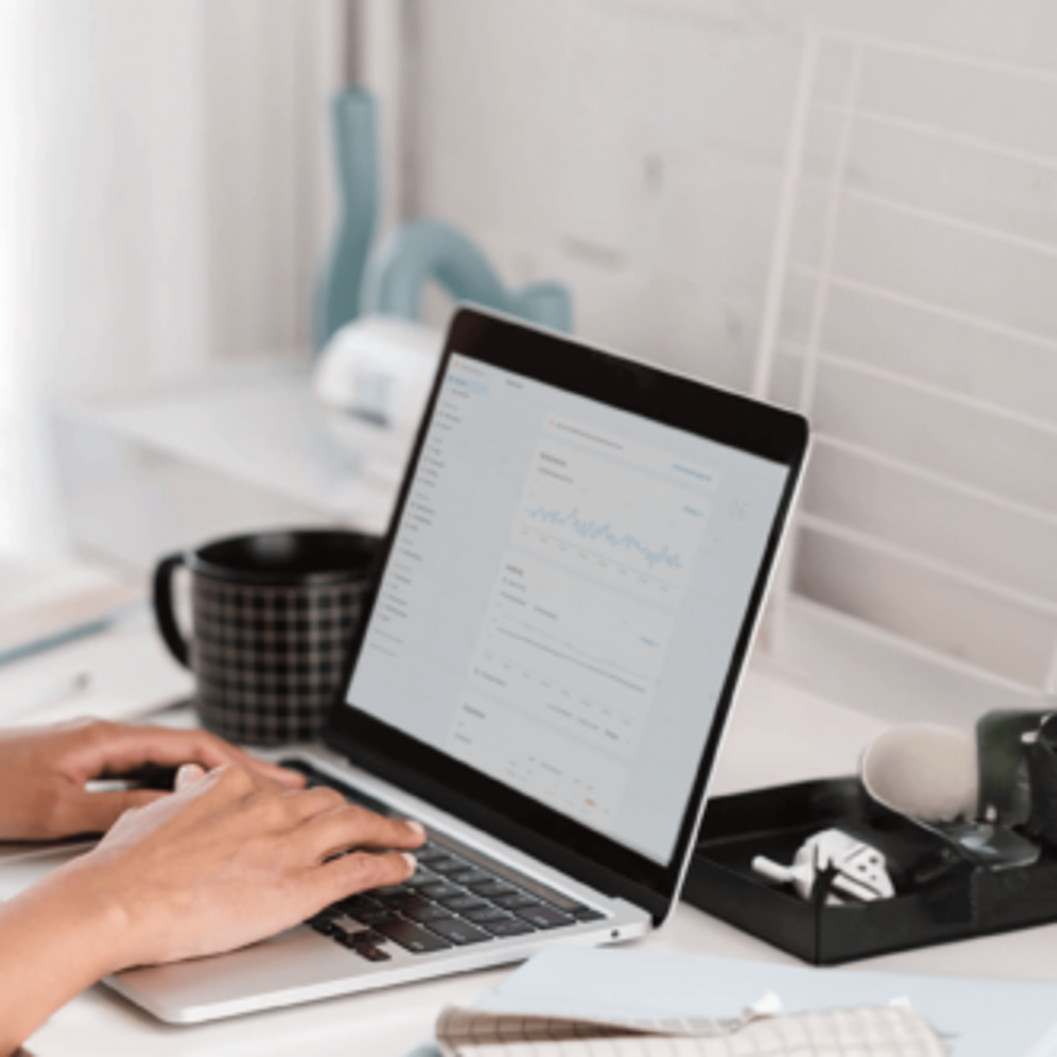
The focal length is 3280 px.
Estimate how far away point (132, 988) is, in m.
1.233
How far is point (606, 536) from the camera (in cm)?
135.3
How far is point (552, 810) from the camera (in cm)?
136.1
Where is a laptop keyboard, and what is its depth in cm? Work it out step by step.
Position in the image: (444, 902)
Edges: (310, 918), (603, 915)
Apparent size = √((603 − 310)² + (918 − 915)²) = 293 px
True size ≈ 11.7 cm
Depth = focal length × true size ÷ apparent size = 3280 × 11.7 ÷ 293 = 131.0 cm
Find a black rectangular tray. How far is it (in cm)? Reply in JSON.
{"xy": [915, 861], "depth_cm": 132.3}
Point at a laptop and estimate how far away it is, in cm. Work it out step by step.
Position in the image: (514, 673)
Edges: (221, 1017), (730, 393)
Apparent size = √((730 − 221)² + (1017 − 393)²) = 805 px
True size ≈ 33.3 cm
Depth = focal length × true size ÷ apparent size = 3280 × 33.3 ÷ 805 = 135.7 cm
